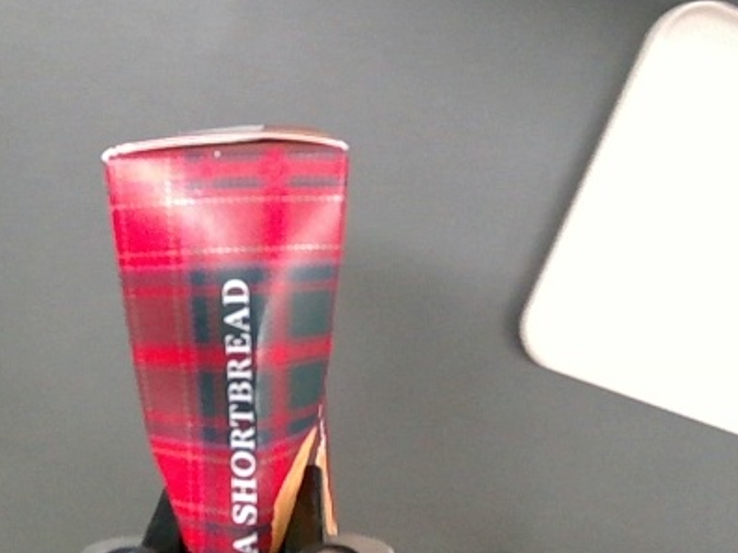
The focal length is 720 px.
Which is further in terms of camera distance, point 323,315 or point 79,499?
point 79,499

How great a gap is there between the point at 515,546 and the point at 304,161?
0.53 meters

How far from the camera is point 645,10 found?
0.49 metres

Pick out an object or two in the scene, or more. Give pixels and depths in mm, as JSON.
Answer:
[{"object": "box", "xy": [233, 349], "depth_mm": 126}]

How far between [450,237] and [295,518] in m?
0.39

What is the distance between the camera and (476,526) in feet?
1.88

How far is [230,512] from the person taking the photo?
5.28 inches

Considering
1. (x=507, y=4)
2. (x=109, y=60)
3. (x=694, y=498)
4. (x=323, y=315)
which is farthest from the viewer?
(x=694, y=498)

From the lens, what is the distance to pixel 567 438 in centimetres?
56.5

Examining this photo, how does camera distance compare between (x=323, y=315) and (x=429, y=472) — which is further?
(x=429, y=472)

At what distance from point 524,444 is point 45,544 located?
37.1 centimetres

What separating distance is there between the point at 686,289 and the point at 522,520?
213mm

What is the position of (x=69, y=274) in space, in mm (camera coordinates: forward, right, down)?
(481, -207, -1)

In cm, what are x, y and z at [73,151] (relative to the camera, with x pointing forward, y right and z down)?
(46.1, -19.7, -8.3)

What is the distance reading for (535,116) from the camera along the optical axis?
1.641 ft

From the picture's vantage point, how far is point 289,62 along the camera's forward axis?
468mm

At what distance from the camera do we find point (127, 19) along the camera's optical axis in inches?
17.57

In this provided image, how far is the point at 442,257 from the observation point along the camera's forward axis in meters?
0.52
